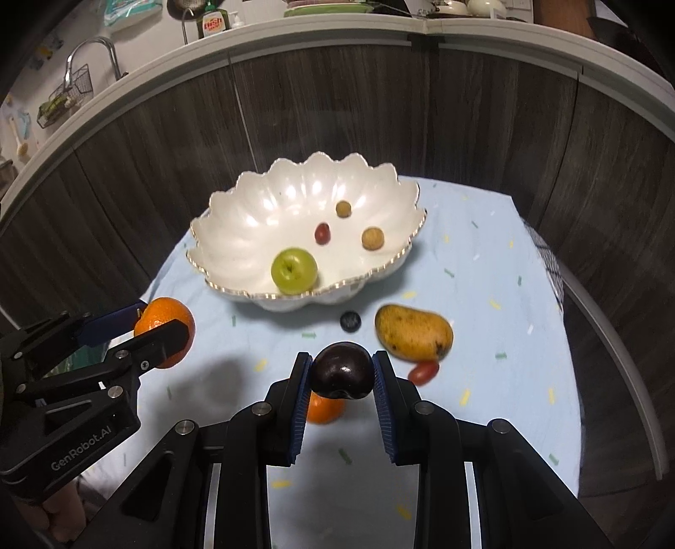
Operator: Guess how far the surface at (x=335, y=448) is from the lens. In m, please. Format: JSON
Robot: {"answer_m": 0.182}
Operator: How far is the surface at (x=553, y=253) from where the picture was taken? In m, please. Format: JSON
Robot: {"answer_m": 0.344}
Operator: In terms of distance from the camera, by what margin does the surface at (x=152, y=157) exceed the surface at (x=524, y=322)? In m, please. Format: JSON
Robot: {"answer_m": 0.158}
Operator: Which of the surface at (x=535, y=349) and the surface at (x=350, y=377) is at the greater distance from the camera? Format: JSON
Robot: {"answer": "surface at (x=535, y=349)"}
Operator: The surface at (x=152, y=157) is how far from the surface at (x=315, y=330)? In m, please. Format: JSON
Robot: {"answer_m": 0.507}
Operator: distance camera the surface at (x=315, y=330)
In m, please. Format: JSON
Robot: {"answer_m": 0.257}
